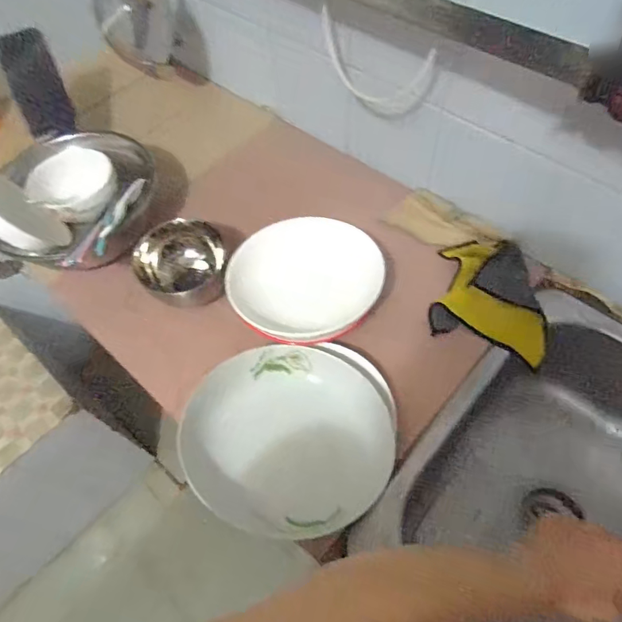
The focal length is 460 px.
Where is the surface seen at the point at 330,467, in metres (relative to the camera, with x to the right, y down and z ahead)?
(0.018, 0.151, 0.443)

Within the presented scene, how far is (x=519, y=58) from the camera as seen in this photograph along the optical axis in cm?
40.2

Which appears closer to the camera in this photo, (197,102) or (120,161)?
(120,161)

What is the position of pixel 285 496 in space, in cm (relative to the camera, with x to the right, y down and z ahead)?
(-2.4, 17.2, 42.7)

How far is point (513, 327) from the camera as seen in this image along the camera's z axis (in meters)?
0.562

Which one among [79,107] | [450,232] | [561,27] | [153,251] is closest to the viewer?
[561,27]

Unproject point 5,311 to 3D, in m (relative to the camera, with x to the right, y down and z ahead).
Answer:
(-0.671, 0.002, 1.013)

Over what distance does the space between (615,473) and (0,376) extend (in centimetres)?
108.3

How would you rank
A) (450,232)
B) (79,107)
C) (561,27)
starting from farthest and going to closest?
(79,107) → (450,232) → (561,27)

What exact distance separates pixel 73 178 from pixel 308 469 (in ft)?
1.624

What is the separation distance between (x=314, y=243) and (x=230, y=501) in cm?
29.6

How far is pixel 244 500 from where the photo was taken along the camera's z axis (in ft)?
1.379

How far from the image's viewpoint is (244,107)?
0.773 metres

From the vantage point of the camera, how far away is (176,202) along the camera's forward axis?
26.22 inches

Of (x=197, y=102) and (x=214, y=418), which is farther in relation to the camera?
(x=197, y=102)

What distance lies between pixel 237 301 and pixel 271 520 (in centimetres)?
22.7

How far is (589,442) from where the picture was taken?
2.092 feet

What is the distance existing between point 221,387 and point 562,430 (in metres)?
0.494

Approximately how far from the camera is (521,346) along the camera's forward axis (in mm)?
553

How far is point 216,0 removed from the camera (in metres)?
0.707

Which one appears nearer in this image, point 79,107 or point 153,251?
point 153,251

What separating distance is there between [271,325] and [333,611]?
0.290m

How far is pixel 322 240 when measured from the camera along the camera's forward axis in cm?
55.1
